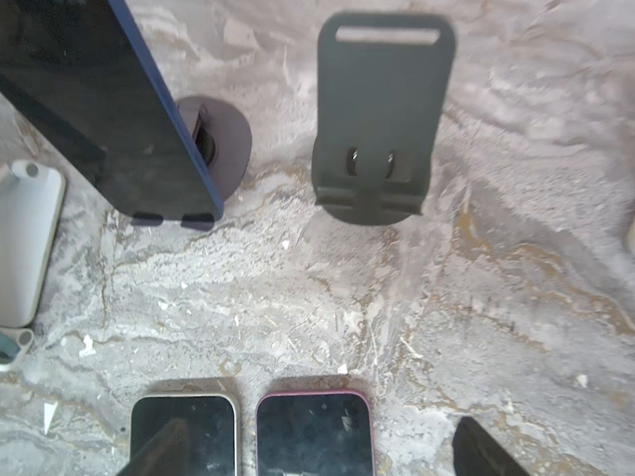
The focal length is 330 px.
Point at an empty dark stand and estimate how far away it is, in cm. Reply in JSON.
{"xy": [381, 111], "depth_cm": 15.2}
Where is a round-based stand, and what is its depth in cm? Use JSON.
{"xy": [230, 141], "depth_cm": 24.1}
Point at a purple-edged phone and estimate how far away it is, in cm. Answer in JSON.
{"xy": [315, 464], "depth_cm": 19.4}
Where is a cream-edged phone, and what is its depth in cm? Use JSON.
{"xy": [215, 450], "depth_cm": 20.0}
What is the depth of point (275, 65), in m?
0.25
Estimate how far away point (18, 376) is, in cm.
23.0
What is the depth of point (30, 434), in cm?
22.3
